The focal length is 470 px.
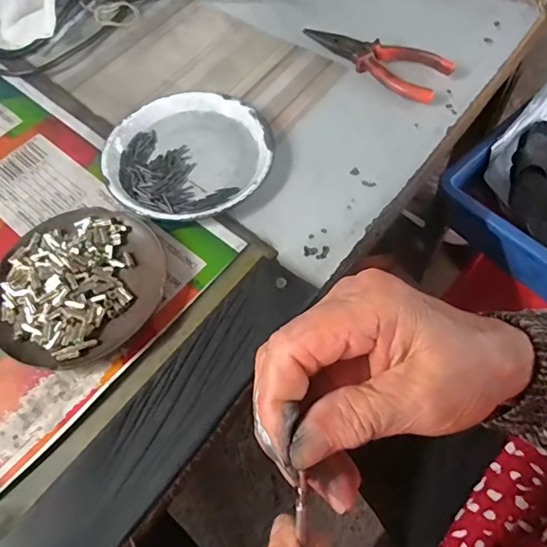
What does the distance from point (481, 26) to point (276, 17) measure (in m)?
0.215

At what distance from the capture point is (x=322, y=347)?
176 millimetres

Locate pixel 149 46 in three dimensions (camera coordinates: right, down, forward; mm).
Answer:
(-124, -230, 466)

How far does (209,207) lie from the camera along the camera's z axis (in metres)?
0.363

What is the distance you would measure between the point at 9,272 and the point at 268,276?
17.4 centimetres

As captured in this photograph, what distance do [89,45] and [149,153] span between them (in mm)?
170

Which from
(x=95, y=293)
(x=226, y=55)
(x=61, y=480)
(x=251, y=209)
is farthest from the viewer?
(x=226, y=55)

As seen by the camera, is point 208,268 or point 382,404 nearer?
point 382,404

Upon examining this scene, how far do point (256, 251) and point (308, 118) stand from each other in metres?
0.145

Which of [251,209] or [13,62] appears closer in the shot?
[251,209]

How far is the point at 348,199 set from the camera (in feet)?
1.204

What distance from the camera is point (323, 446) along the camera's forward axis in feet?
0.584

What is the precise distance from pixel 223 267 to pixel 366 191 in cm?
12.9

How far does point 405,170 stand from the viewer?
1.233ft

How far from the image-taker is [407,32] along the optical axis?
0.463 meters

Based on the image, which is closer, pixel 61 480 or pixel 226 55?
pixel 61 480

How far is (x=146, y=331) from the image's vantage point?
32.1cm

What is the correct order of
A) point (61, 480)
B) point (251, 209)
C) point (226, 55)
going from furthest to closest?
point (226, 55)
point (251, 209)
point (61, 480)

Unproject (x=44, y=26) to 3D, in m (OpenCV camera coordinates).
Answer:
(-0.226, -0.245, 0.461)

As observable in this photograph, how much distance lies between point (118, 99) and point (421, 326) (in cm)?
37.2

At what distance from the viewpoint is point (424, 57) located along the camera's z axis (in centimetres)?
41.4

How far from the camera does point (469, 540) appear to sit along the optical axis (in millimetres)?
322

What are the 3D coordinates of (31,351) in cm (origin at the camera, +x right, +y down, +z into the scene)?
(-15.0, 4.8, 30.8)
